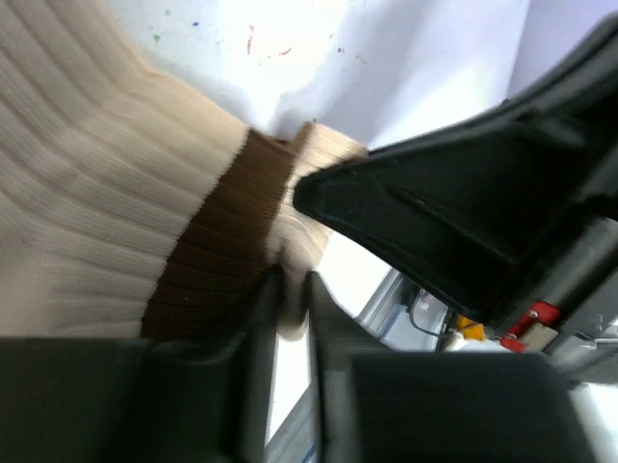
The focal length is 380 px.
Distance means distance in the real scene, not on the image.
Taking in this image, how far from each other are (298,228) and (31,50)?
9.5cm

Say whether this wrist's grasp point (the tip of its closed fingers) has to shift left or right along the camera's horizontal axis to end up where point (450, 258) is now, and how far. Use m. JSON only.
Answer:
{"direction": "right", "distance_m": 0.056}

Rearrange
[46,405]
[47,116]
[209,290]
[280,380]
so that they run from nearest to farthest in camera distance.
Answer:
[46,405]
[47,116]
[209,290]
[280,380]

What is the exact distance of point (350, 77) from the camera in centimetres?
17.3

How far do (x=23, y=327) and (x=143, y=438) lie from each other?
7.2cm

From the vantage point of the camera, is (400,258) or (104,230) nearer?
(104,230)

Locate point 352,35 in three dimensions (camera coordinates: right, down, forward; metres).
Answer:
(0.020, -0.087, 0.163)

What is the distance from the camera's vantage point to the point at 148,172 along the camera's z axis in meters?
0.096

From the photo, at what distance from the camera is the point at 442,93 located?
29.0 cm

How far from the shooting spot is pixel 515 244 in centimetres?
12.0

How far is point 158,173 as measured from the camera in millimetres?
98

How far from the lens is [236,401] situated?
2.52 inches

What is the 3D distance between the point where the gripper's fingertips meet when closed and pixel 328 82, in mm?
85

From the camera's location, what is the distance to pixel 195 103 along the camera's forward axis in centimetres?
10.1

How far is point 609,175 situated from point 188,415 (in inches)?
4.47

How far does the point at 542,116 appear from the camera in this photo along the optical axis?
10.2 cm

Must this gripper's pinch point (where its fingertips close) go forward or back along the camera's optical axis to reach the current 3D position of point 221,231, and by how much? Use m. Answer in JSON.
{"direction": "back", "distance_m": 0.024}

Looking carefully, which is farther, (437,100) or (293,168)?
(437,100)

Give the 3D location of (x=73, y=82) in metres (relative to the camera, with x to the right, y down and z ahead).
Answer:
(-0.049, -0.032, 0.078)

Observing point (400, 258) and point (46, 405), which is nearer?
point (46, 405)

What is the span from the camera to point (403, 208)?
0.130 meters

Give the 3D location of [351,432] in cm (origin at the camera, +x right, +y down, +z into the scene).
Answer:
(0.4, 1.7, 3.2)

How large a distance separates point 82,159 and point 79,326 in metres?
0.045

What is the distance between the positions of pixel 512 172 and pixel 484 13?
0.880 feet

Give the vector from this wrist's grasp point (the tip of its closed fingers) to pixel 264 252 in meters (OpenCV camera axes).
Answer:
(-0.010, -0.011, -0.009)

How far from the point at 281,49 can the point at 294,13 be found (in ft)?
0.043

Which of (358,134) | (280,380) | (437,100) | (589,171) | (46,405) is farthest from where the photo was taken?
(437,100)
